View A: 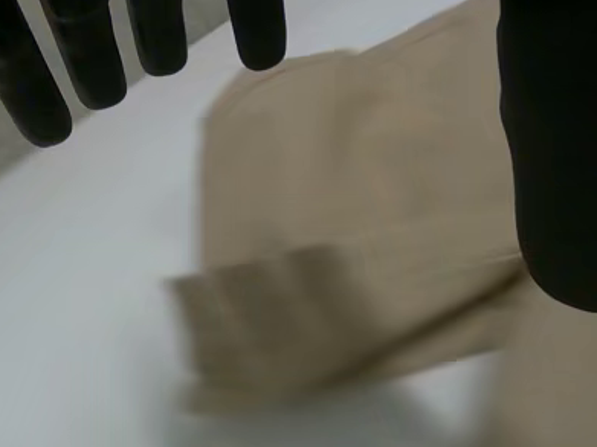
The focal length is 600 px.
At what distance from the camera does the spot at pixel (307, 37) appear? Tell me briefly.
It's 55 cm away.
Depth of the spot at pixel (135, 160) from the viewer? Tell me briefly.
Maybe 51 cm.
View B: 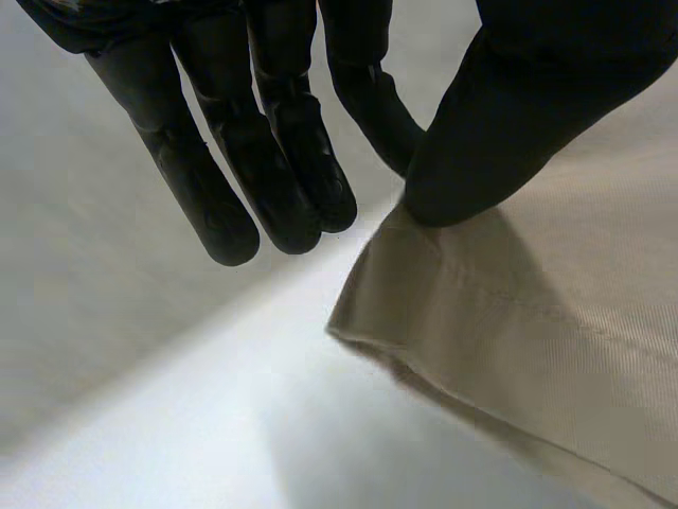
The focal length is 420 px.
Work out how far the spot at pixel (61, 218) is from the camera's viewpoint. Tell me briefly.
I'd estimate 49 cm.
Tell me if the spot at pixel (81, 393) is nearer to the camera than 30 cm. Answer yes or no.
No
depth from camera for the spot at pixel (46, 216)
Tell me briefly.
About 48 cm.
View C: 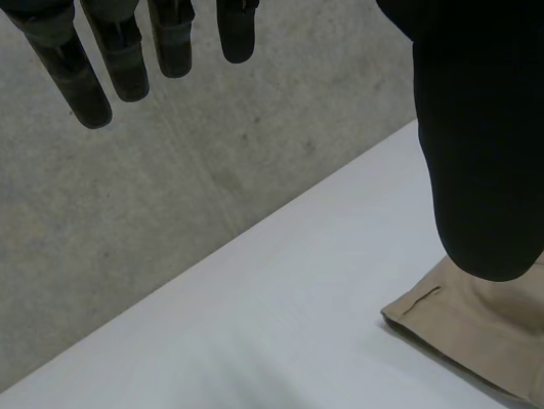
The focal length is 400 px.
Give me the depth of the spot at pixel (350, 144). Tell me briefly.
Roughly 83 cm.
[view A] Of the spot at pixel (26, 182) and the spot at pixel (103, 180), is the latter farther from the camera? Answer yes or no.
No
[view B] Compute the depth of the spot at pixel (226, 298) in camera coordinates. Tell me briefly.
Looks like 58 cm.
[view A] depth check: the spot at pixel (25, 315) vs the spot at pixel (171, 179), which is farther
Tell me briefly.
The spot at pixel (171, 179) sits farther back.
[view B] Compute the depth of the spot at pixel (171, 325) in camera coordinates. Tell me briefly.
It's about 56 cm away.
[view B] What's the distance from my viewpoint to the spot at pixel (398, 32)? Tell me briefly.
It's 62 cm away.
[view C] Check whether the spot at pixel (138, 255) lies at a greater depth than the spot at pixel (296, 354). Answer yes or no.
Yes
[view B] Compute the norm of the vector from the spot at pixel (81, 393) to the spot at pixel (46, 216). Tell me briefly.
~23 cm
